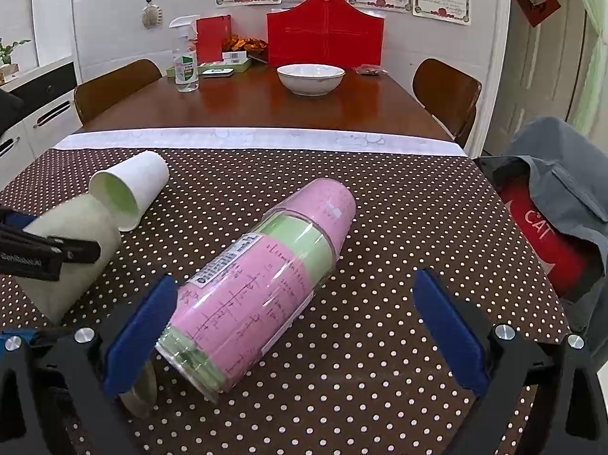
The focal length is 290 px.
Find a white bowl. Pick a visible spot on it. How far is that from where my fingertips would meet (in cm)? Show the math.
Where the fingertips would meet: pixel (297, 271), depth ≈ 12.9 cm
White bowl: pixel (310, 78), depth ≈ 63.5 cm
Forward = object depth - fingertip depth = 63.5 - 12.9 = 50.6 cm
Right of the fingertips ≈ 3.4 cm
Down from the fingertips ≈ -29.0 cm
Straight-line distance = sqrt(forward^2 + right^2 + down^2) = sqrt(50.6^2 + 3.4^2 + (-29.0)^2) = 58.4 cm
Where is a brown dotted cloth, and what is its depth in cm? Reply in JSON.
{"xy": [341, 396], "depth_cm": 15.8}
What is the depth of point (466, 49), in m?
1.052
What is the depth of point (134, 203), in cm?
28.1
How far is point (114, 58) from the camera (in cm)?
116.5
